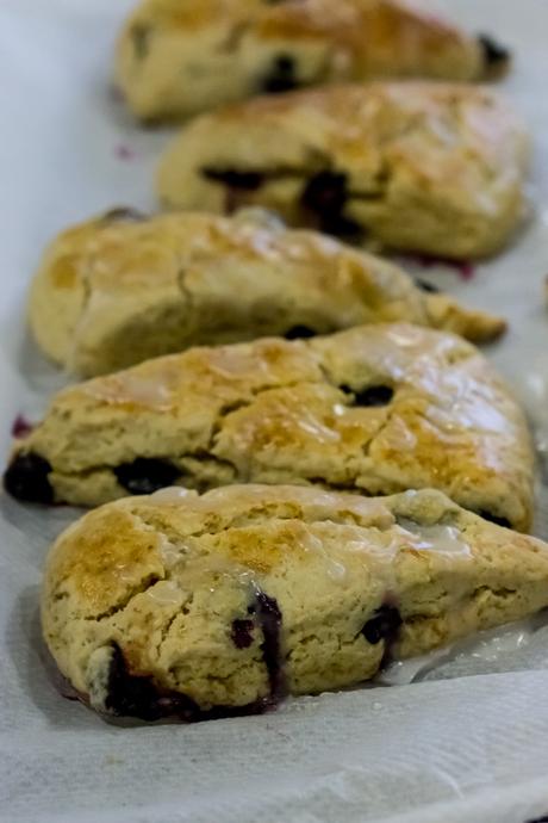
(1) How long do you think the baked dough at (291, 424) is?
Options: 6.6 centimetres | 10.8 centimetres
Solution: 10.8 centimetres
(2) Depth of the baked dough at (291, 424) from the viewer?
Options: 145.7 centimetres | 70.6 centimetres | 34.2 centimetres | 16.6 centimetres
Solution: 34.2 centimetres
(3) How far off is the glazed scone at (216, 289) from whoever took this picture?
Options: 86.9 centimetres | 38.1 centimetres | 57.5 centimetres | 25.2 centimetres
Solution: 38.1 centimetres
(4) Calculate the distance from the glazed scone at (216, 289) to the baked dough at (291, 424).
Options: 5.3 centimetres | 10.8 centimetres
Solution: 5.3 centimetres
